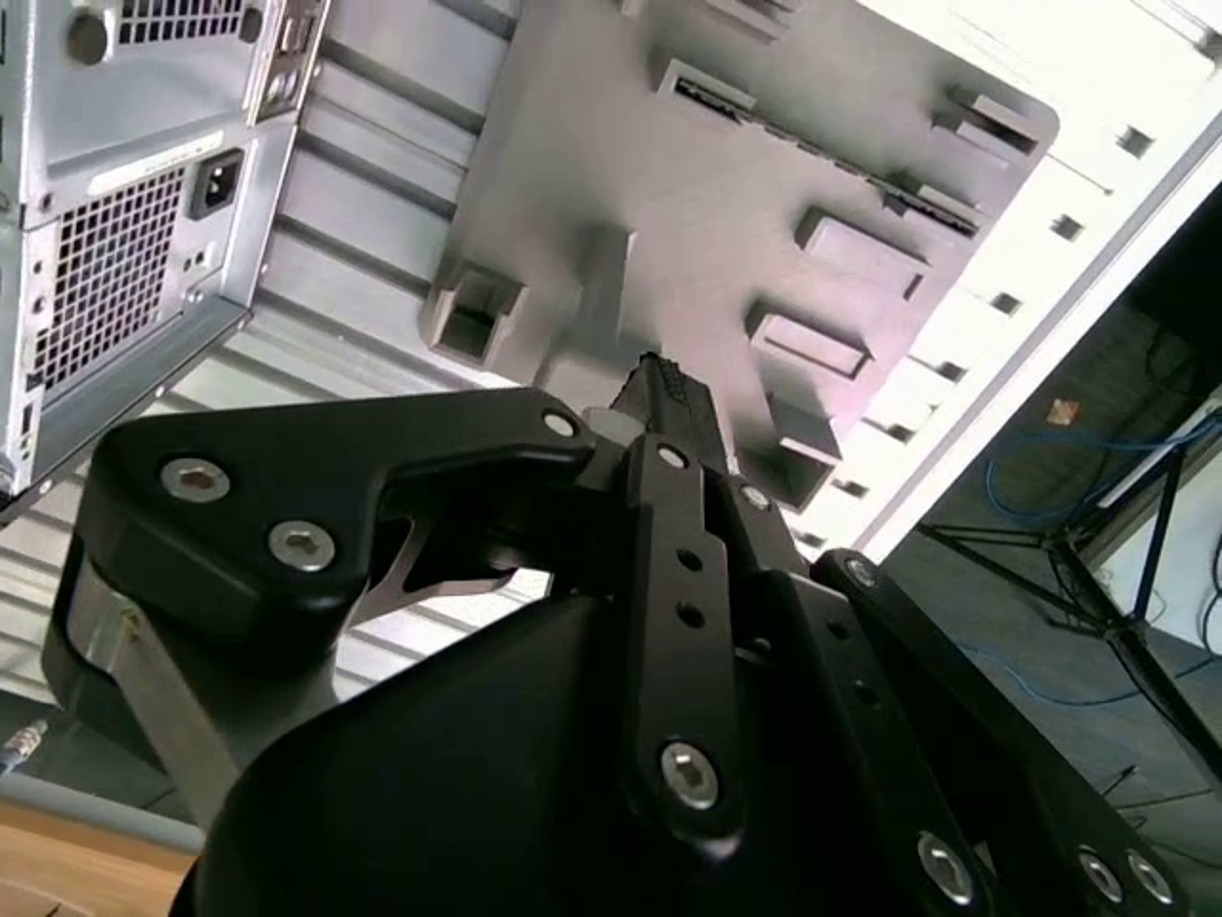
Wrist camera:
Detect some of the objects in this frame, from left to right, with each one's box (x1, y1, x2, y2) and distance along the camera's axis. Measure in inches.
1. silver metal computer case: [0, 0, 328, 501], 8.3 in
2. black metal stand: [916, 437, 1222, 797], 46.3 in
3. blue cable: [985, 415, 1222, 523], 55.5 in

